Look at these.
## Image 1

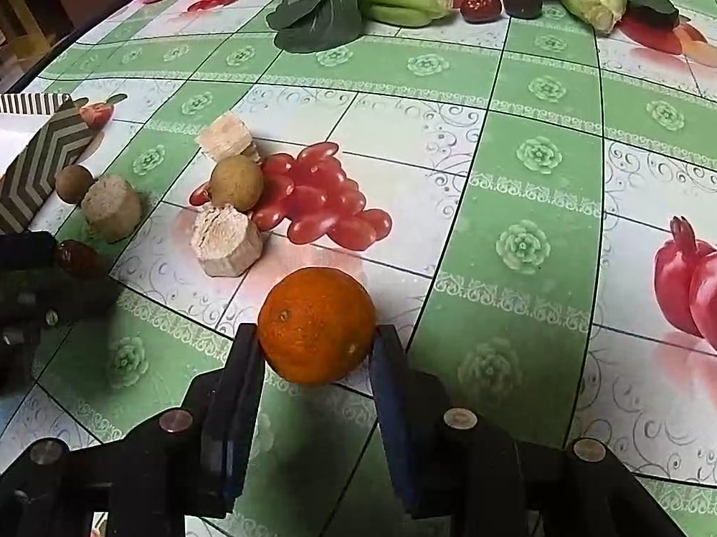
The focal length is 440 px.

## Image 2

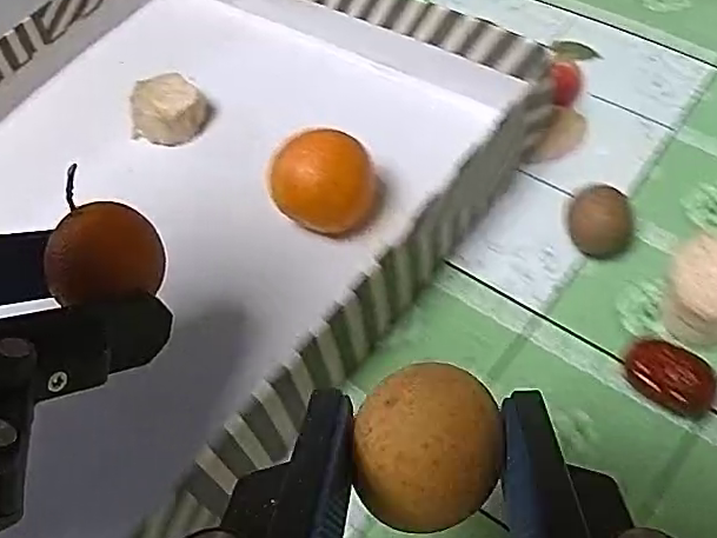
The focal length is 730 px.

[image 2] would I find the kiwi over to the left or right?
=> right
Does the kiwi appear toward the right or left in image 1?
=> left
